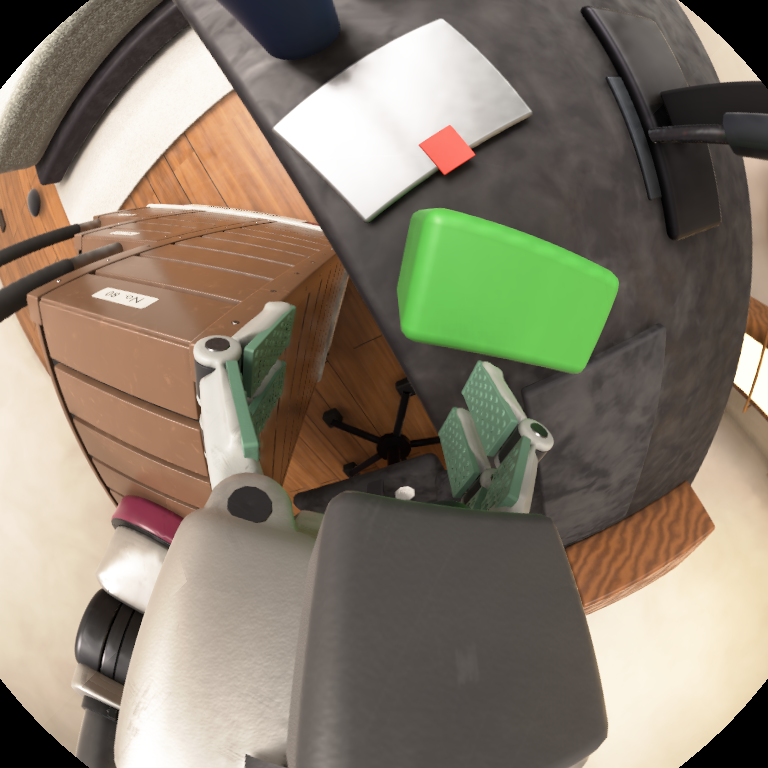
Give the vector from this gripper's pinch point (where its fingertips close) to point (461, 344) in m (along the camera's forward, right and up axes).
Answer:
(0.031, 0.050, 0.025)

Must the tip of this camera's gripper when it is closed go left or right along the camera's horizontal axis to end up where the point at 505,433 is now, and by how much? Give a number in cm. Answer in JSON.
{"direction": "right", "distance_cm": 5.0}

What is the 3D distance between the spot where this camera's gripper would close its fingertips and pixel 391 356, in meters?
0.99

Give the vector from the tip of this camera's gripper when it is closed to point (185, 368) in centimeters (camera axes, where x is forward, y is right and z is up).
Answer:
(2.1, -12.3, 1.2)

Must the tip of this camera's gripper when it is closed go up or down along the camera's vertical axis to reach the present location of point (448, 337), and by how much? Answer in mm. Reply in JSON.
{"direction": "up", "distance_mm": 28}

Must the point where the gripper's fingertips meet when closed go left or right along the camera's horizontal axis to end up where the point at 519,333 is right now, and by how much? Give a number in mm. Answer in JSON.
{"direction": "right", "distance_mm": 85}

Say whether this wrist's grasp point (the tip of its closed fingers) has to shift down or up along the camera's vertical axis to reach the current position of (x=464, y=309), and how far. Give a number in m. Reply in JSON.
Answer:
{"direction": "up", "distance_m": 0.043}

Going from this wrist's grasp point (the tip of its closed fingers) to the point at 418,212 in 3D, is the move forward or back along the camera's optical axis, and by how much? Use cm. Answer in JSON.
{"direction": "forward", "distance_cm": 4.0}

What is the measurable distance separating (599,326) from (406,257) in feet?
0.47

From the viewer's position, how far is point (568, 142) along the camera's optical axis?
15.8 cm

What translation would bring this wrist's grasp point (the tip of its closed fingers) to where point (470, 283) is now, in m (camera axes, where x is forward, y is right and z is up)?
(0.010, 0.051, 0.055)

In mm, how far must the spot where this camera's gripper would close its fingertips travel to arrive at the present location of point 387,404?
1110

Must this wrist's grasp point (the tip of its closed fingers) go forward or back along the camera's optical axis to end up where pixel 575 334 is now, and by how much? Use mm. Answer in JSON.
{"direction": "forward", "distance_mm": 23}

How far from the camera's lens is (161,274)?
0.706ft

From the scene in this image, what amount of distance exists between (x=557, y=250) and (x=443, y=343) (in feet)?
0.29

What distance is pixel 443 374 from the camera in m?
0.29

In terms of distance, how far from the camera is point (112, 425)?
191 mm

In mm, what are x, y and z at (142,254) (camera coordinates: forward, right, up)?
(250, -302, 162)

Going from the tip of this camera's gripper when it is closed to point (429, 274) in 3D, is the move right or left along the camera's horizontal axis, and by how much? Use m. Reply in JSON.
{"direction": "right", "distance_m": 0.028}

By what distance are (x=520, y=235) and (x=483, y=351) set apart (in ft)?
0.24
